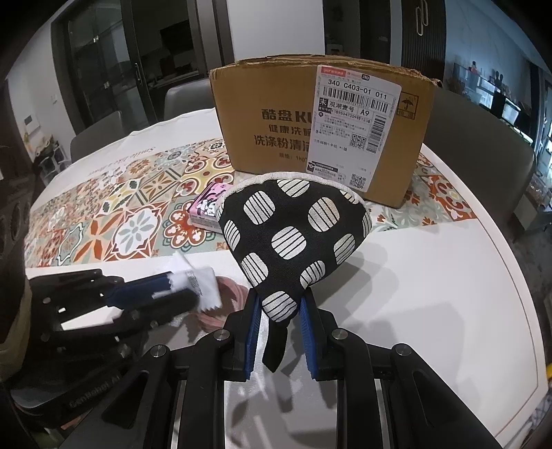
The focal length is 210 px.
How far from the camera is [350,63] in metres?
0.12

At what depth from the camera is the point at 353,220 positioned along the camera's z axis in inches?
4.49

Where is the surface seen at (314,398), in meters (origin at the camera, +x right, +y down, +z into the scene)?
(0.025, 0.110, 0.115)

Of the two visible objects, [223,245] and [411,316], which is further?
[223,245]

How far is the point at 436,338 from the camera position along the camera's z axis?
0.13 meters

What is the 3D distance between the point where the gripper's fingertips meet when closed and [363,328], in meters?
0.07

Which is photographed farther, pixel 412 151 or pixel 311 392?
pixel 412 151

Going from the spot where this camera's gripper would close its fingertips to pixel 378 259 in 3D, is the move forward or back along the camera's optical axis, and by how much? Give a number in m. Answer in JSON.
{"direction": "forward", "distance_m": 0.052}

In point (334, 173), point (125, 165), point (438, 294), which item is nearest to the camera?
point (438, 294)

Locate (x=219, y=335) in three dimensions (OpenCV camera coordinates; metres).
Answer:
(-0.024, 0.039, 0.077)

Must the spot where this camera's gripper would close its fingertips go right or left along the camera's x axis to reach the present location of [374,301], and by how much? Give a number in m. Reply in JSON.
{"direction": "right", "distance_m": 0.077}

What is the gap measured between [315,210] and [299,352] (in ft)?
0.33

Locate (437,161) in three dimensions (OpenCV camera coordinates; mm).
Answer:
(284, -137, 285)

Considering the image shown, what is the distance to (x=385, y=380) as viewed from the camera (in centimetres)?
6.1

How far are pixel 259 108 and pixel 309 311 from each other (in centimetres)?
20.1

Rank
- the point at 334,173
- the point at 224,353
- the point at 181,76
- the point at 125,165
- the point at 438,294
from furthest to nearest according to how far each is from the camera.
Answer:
the point at 181,76 → the point at 125,165 → the point at 334,173 → the point at 438,294 → the point at 224,353

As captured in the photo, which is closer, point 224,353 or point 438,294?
point 224,353

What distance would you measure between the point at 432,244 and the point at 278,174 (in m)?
0.18

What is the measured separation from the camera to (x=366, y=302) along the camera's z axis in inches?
6.19

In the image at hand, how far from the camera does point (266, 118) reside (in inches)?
7.92

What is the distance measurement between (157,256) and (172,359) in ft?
0.55

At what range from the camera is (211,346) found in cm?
7.0

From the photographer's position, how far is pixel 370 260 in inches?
7.16

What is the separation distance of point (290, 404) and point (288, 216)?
0.412 ft

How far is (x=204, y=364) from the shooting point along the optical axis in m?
0.06

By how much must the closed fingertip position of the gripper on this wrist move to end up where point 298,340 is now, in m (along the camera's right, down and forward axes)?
(0.013, 0.039, 0.016)

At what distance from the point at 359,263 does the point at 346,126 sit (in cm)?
12.8
